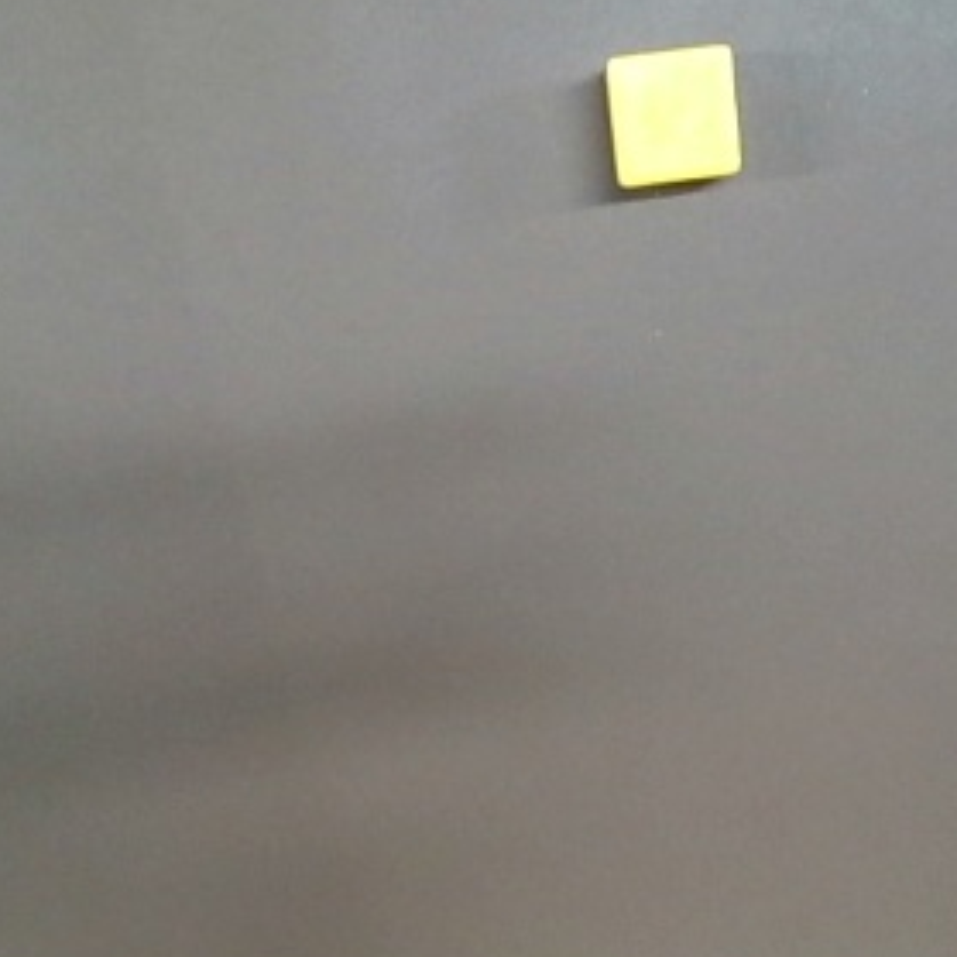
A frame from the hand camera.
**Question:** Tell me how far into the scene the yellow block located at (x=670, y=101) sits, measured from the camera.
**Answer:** 53.1 centimeters.

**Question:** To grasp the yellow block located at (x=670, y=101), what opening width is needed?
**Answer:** 5.0 centimeters.

